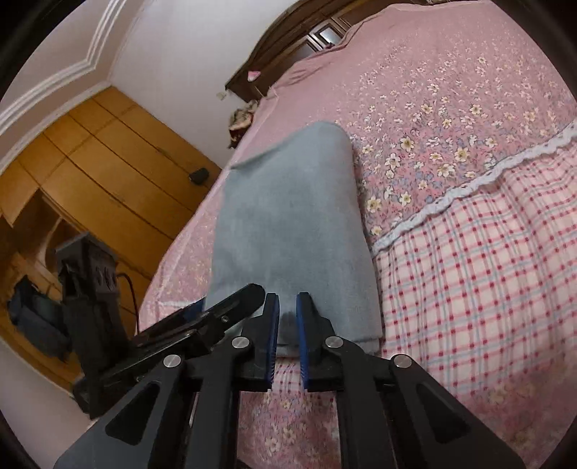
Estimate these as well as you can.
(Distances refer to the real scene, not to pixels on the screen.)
Q1. How far is it from the spot at <107, 165> over to the spot at <376, 201>?
A1. approx. 249 cm

Q2. Looking at this photo, what's the depth of the spot at <376, 201>?
A2. approx. 17 cm

Q3. How much further away from here is the spot at <219, 114> than the spot at <437, 137>?
A3. approx. 199 cm

Q4. Is the spot at <246, 109> at a shallower depth than the spot at <385, 179>? (Y/N)
A4. N

Q5. depth from camera for the spot at <107, 165>
A5. approx. 159 cm

Q6. depth of the spot at <181, 97>
A6. approx. 197 cm

Q7. The spot at <219, 114> and the spot at <246, 109>: distance?
A7. approx. 59 cm

Q8. What's the length of the vector from the spot at <437, 137> to the spot at <181, 97>?
A8. approx. 278 cm

